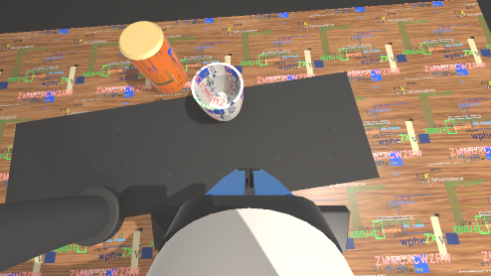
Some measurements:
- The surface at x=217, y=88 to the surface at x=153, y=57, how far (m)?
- 0.123 m.
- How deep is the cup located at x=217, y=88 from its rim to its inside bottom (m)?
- 0.079 m.
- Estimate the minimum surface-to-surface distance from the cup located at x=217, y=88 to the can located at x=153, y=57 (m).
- 0.050 m.
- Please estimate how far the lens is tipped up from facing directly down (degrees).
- 13°.
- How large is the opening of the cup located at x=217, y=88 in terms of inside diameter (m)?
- 0.071 m.
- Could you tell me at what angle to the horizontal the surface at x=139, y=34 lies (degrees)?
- 0°.
